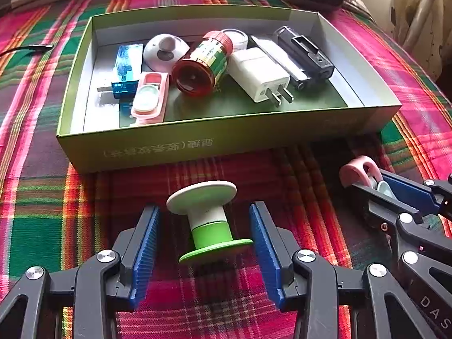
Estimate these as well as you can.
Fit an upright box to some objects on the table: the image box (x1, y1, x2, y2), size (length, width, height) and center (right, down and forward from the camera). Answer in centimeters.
1. green and white spool: [167, 181, 252, 264], [3.2, 3.1, 3.1], [-0.9, 2.8, 11.3] cm

